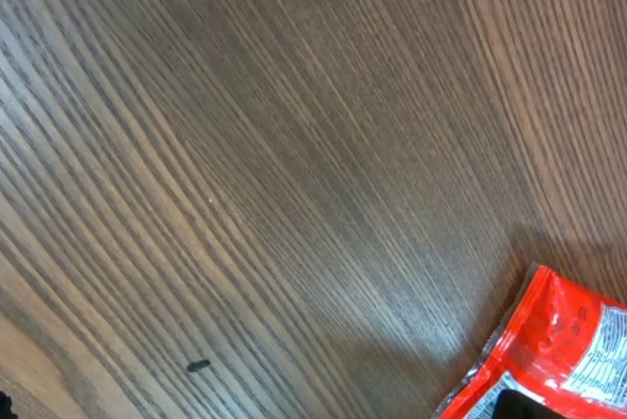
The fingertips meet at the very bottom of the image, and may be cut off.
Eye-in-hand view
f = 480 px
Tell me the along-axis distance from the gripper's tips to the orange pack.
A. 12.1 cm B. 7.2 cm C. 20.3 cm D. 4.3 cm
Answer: A.
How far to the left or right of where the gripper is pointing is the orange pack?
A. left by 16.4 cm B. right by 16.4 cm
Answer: B.
